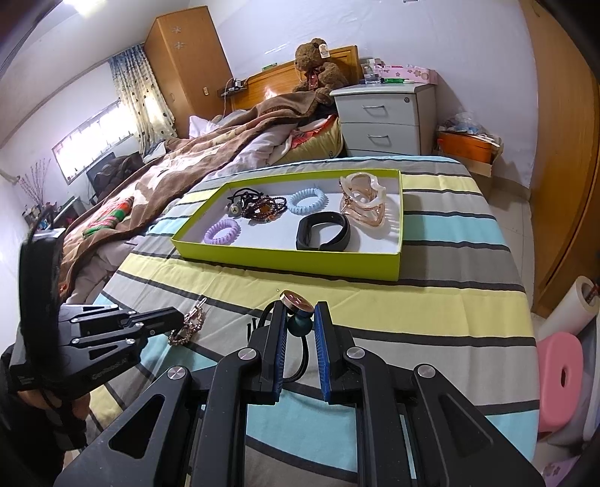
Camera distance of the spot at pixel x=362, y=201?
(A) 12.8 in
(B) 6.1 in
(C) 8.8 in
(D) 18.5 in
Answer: C
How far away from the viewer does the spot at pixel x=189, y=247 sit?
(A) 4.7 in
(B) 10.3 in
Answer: B
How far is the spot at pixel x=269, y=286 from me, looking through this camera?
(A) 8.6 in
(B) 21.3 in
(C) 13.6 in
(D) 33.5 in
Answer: A
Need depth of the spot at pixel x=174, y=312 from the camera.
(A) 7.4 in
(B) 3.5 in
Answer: A
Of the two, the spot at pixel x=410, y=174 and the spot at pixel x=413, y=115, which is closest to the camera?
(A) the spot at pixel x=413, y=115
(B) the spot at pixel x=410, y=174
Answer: B
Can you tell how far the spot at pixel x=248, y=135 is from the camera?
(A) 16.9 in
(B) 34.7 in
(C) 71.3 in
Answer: B
